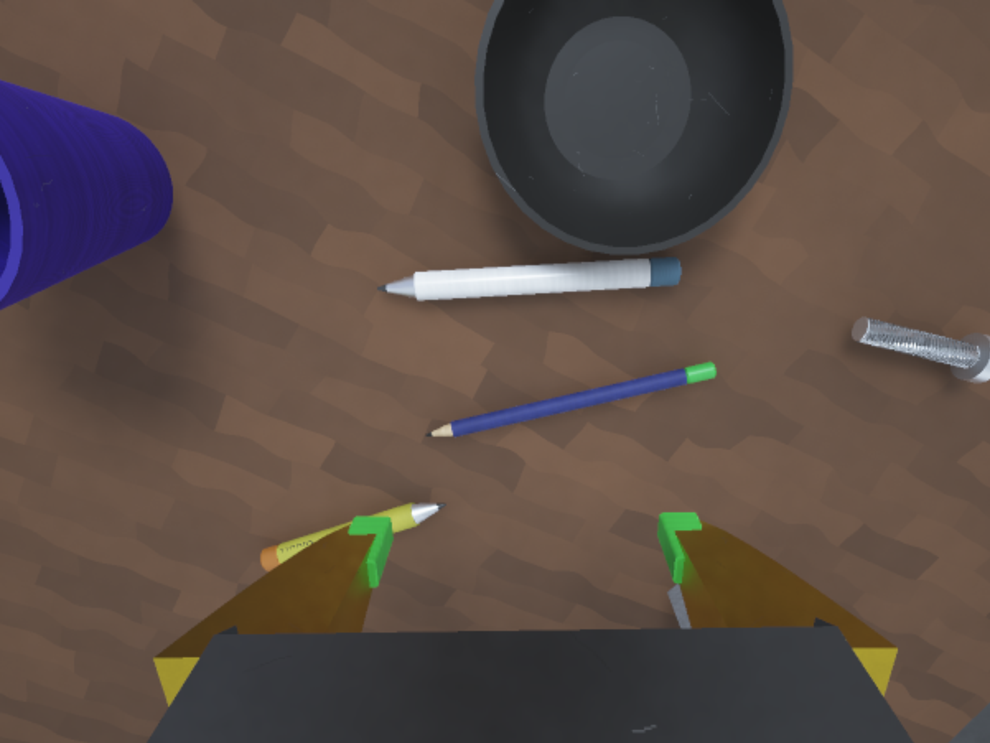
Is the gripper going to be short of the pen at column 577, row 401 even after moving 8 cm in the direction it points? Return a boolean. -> true
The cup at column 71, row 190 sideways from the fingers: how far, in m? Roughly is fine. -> 0.14 m left
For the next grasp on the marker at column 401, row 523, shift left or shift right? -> left
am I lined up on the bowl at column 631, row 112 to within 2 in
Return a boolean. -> false
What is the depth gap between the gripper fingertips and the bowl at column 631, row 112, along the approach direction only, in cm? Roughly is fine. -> roughly 12 cm
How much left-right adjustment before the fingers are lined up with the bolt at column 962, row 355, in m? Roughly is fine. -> 0.20 m right
